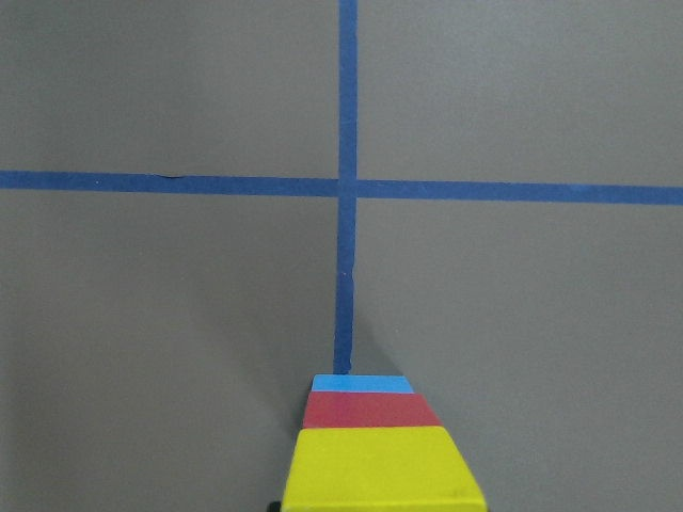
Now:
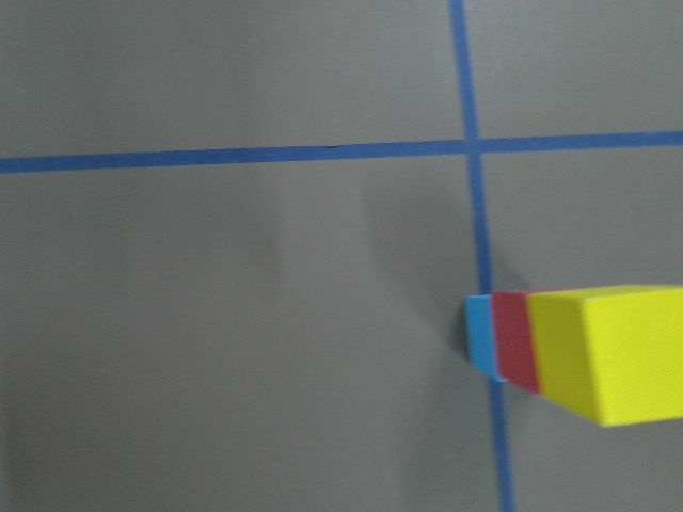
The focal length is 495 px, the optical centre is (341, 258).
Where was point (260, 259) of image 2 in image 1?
[143, 306]
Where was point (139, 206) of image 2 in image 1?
[4, 237]
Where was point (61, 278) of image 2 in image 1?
out of view
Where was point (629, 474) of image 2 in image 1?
out of view
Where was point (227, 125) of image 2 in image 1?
[110, 145]
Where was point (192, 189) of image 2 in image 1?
[66, 219]
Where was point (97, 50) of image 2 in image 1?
out of view
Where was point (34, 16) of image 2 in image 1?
out of view
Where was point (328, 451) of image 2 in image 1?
out of view
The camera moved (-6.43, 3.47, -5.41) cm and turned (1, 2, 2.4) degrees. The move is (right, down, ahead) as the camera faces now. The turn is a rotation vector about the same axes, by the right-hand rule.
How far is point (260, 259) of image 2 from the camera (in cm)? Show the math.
Same point in image 1: (143, 306)
Lens distortion: small
Without the rotation = (143, 306) rotated by (-1, -2, -2.4) degrees = (125, 324)
Parallax in x = 125 - 260 = -135 px
Pixels from centre = 125 - 341 = -216 px
Depth = (focal length · move right - pixels from centre · move ahead) / parallax = (495 · (-6.43) - (-216) · (-5.41)) / (-135) = (-3182.85 - 1168.56) / (-135) = -4351.41 / (-135) = 32.2 cm
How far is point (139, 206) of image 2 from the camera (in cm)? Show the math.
Same point in image 1: (4, 237)
Lens distortion: small
Without the rotation = (4, 237) rotated by (-1, -2, -2.4) degrees = (-22, 260)
Parallax in x = -22 - 139 = -161 px
Pixels from centre = -22 - 341 = -363 px
Depth = (focal length · move right - pixels from centre · move ahead) / parallax = (495 · (-6.43) - (-363) · (-5.41)) / (-161) = (-3182.85 - 1963.83) / (-161) = -5146.68 / (-161) = 32.0 cm
